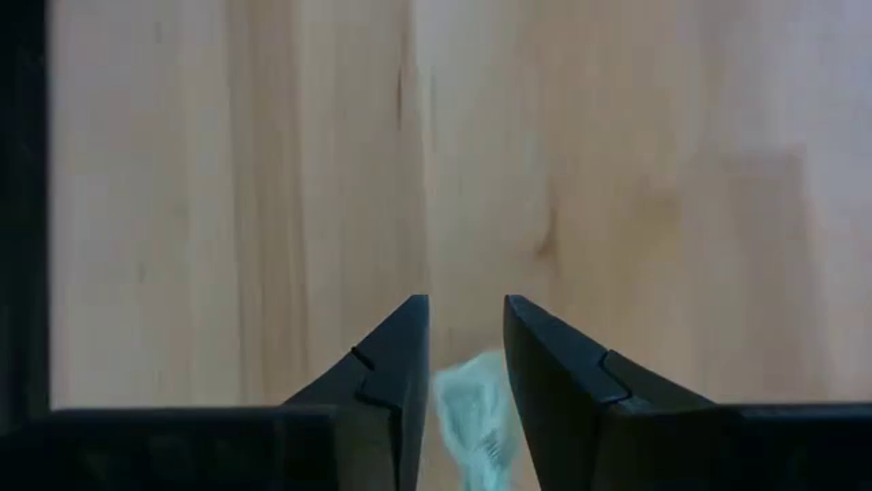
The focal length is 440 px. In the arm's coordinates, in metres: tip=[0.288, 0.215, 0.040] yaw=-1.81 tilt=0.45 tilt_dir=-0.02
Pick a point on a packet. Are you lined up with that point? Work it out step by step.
Packet: pixel (472, 408)
Spot straight below the gripper: (479, 306)
Offset right in the picture ≈ -0.001 m
Offset up in the picture ≈ -0.032 m
Picture right, in the arm's axes = (cos(yaw), sin(yaw)) = (cos(-1.81), sin(-1.81)) = (-0.237, -0.972)
Picture up, in the arm's axes = (-sin(yaw), cos(yaw)) = (0.972, -0.237)
Move = offset right × picture right + offset up × picture up = -0.001 × (-0.237, -0.972) + (-0.032) × (0.972, -0.237) = (-0.031, 0.009) m
Goal = tip + move = (0.288, 0.215) + (-0.031, 0.009) = (0.257, 0.224) m
Distance to move = √((-0.031)² + 0.009²) = 0.032 m
Lined up (within 0.02 m)? 0.032 ≥ 0.02, so no
